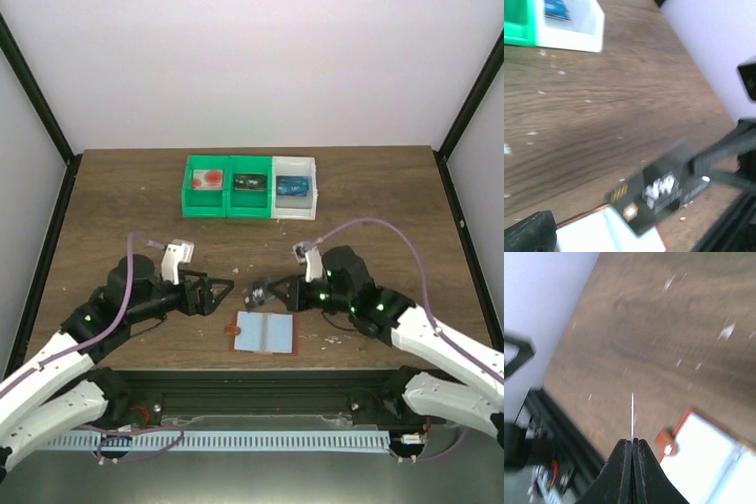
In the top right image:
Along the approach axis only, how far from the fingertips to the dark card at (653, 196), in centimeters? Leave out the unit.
8.6
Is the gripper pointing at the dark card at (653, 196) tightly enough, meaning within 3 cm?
No.
